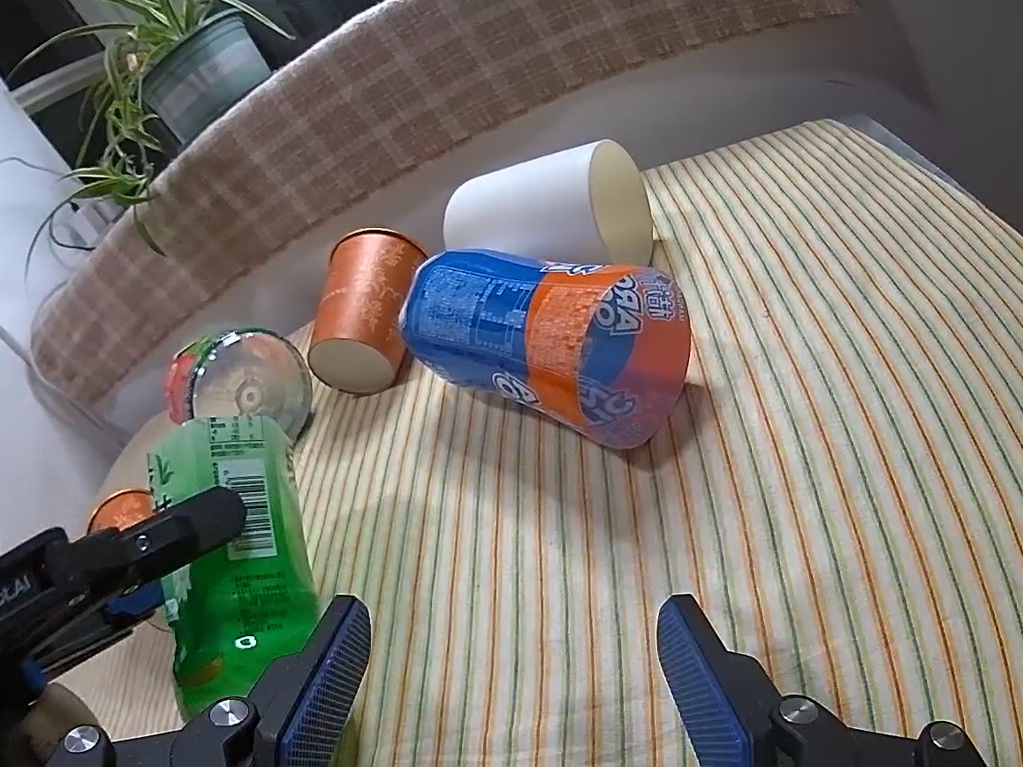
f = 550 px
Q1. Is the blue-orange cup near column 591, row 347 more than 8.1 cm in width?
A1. No.

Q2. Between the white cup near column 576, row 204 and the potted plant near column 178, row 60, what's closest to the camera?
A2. white cup

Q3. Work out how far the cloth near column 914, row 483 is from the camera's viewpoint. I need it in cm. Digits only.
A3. 13.9

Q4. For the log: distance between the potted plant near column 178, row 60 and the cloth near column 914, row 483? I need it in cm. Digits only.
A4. 65.3

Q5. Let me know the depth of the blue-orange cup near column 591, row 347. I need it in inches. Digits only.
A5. 6.4

